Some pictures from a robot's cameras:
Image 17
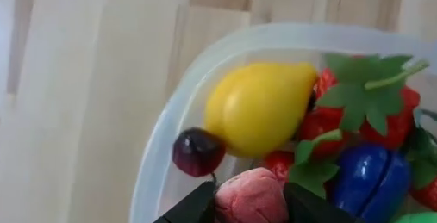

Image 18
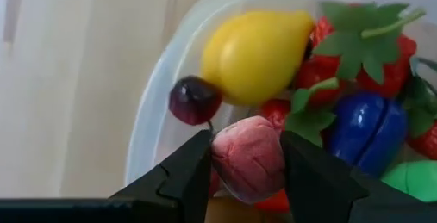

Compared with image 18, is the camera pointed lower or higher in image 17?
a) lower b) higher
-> b)
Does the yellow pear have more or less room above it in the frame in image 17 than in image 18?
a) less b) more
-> b)
